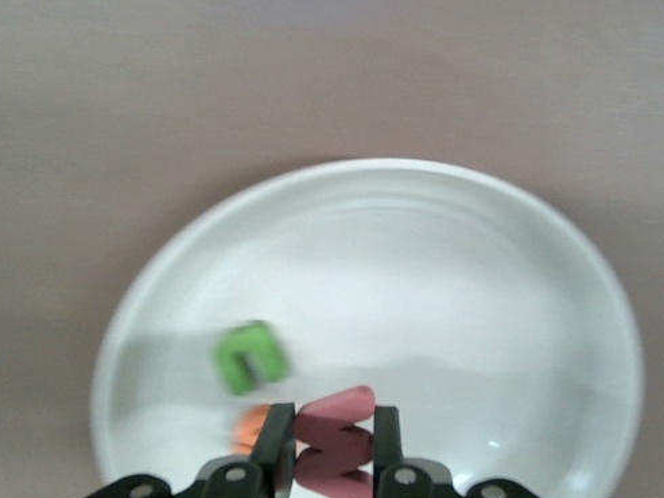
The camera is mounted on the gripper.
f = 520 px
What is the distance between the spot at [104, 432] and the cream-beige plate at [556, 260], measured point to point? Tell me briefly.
Between the spot at [104, 432] and the cream-beige plate at [556, 260], the distance is 171 millimeters.
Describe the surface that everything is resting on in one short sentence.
Everything rests on a plain, brownish-grey surface.
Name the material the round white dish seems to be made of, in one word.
Ceramic
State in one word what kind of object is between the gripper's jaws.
Letter
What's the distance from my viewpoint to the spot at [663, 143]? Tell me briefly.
In camera coordinates, the spot at [663, 143] has a depth of 189 millimeters.
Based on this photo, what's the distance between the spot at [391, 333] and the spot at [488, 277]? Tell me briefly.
The distance of the spot at [391, 333] from the spot at [488, 277] is about 43 millimeters.
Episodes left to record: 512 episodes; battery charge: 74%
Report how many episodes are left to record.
512 episodes
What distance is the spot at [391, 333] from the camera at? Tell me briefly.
Seen from the camera, the spot at [391, 333] lies at a depth of 202 millimeters.
